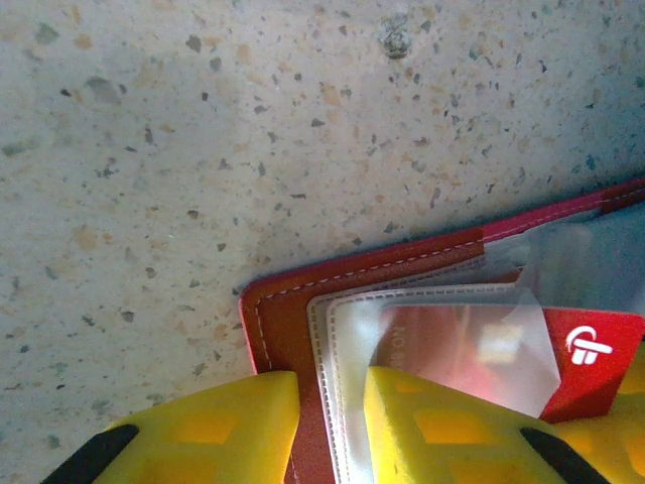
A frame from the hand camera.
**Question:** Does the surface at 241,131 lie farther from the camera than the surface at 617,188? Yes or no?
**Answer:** no

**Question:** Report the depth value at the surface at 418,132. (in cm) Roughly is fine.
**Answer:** 9 cm

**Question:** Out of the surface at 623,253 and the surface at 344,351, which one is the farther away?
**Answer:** the surface at 623,253

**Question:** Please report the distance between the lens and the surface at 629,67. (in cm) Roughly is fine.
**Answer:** 11 cm

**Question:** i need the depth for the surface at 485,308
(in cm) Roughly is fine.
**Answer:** 10 cm

